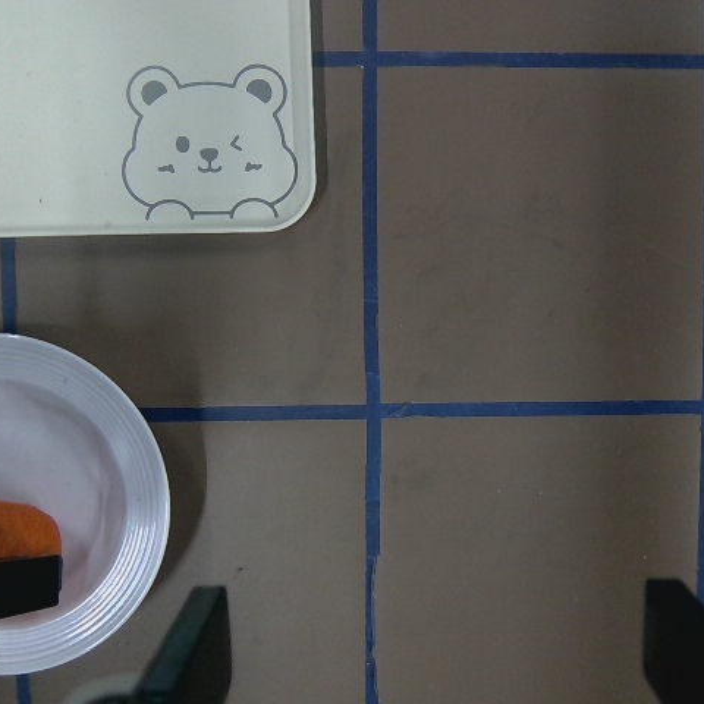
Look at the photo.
For a straight-on approach to the tray at (x=57, y=119), what lateral and vertical repositioning does the gripper need first?
(A) right 227 millimetres / down 178 millimetres
(B) left 227 millimetres / up 178 millimetres
(C) left 227 millimetres / down 178 millimetres
(D) right 227 millimetres / up 178 millimetres
(B)
If the gripper moves 500 millimetres in the direction it points, is it still short of the tray at (x=57, y=119), or not?
(A) Yes
(B) No
(B)
